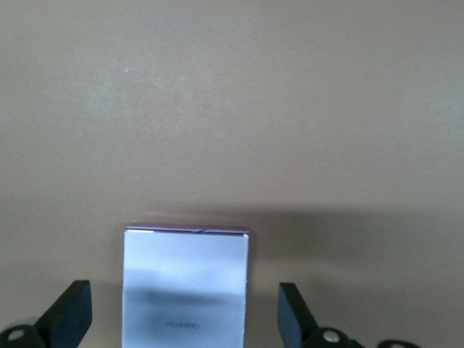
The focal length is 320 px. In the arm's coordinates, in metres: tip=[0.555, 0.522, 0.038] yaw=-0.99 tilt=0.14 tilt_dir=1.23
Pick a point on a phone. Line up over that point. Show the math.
Phone: at (185, 297)
Going straight down, the gripper lands at: (193, 277)
Offset right in the picture ~ -0.005 m
Offset up in the picture ~ -0.012 m
Picture right, in the arm's axes = (cos(yaw), sin(yaw)) = (cos(-0.99), sin(-0.99)) = (0.549, -0.836)
Picture up, in the arm's axes = (-sin(yaw), cos(yaw)) = (0.836, 0.549)
Move = offset right * picture right + offset up * picture up = -0.005 * (0.549, -0.836) + (-0.012) * (0.836, 0.549) = (-0.013, -0.002) m
Target = tip + move = (0.555, 0.522) + (-0.013, -0.002) = (0.542, 0.520) m
Distance to move = sqrt((-0.013)**2 + (-0.002)**2) = 0.013 m
Lined up to begin with (within 0.02 m)? 0.013 < 0.02, so yes
